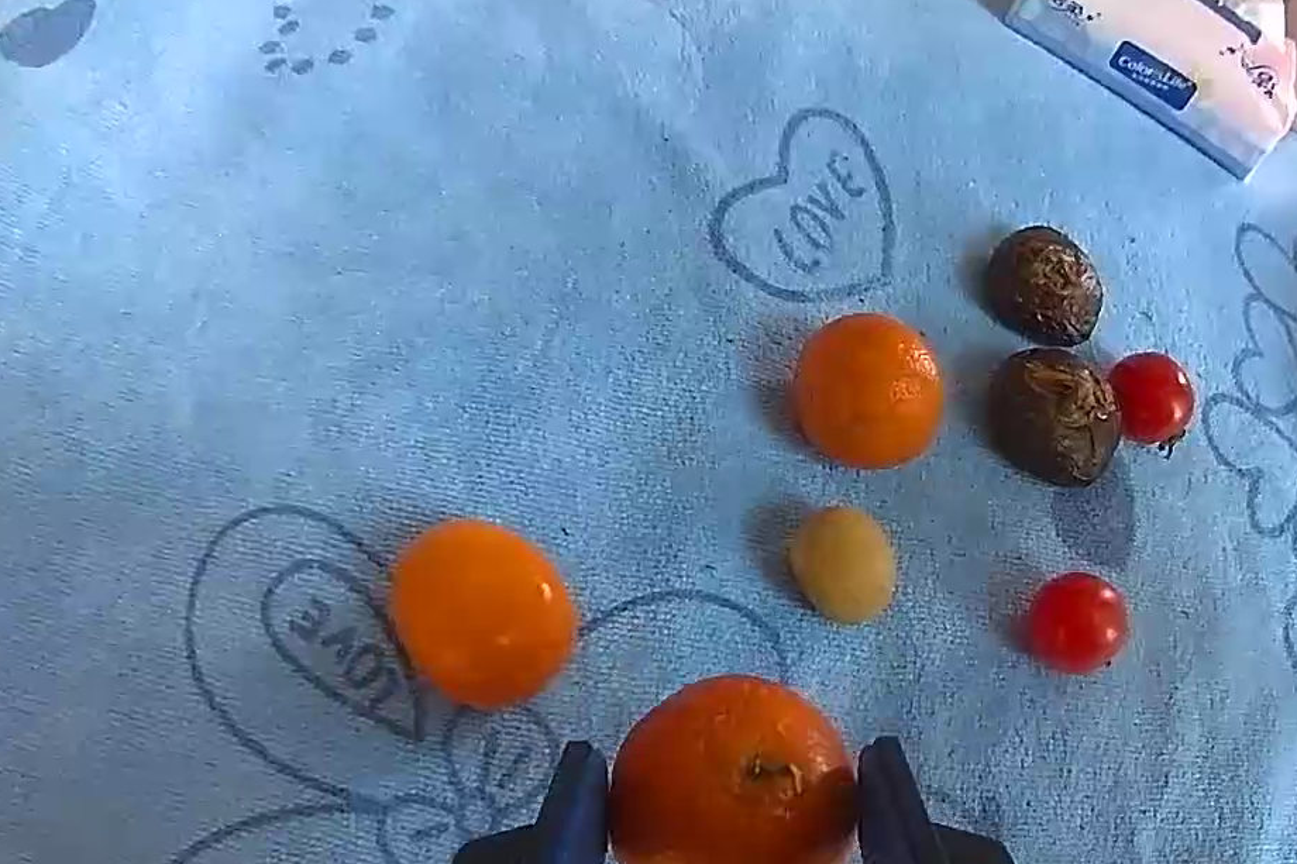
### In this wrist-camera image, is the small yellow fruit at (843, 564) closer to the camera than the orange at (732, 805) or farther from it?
Farther

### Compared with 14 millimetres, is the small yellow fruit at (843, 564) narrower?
Nope

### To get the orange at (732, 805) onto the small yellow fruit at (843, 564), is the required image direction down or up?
Up

